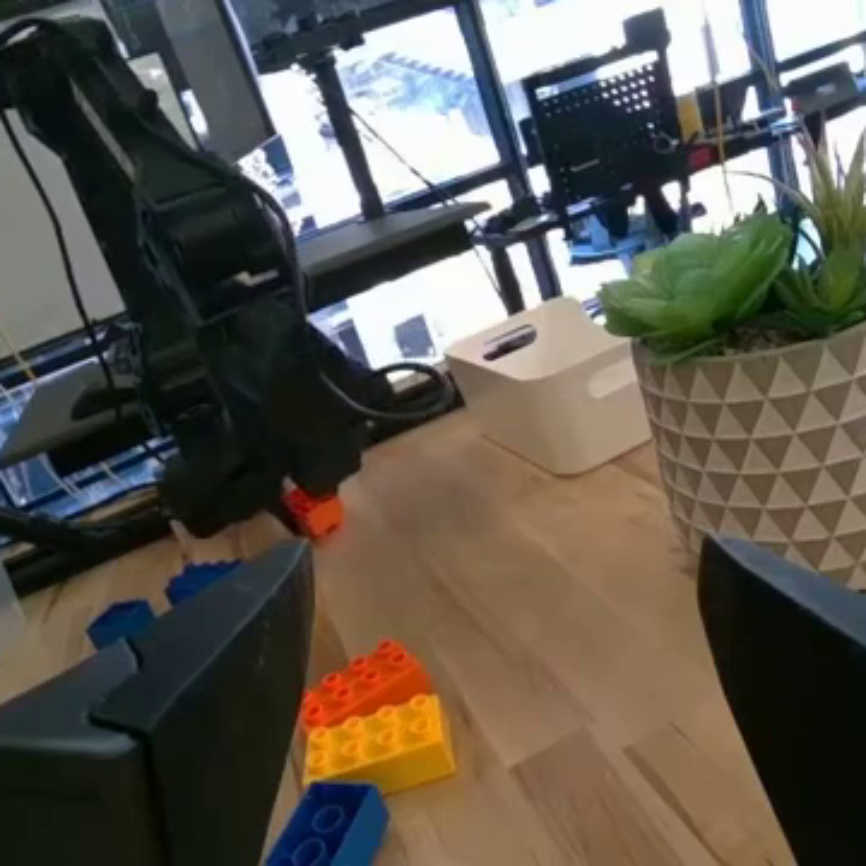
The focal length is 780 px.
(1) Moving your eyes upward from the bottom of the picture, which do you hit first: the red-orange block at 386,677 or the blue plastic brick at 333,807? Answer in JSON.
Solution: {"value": "the blue plastic brick"}
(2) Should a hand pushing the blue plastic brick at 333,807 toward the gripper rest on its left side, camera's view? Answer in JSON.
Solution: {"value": "yes"}
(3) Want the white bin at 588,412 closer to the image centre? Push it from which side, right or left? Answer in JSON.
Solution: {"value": "right"}
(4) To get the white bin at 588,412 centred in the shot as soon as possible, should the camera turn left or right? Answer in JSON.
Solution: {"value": "right"}
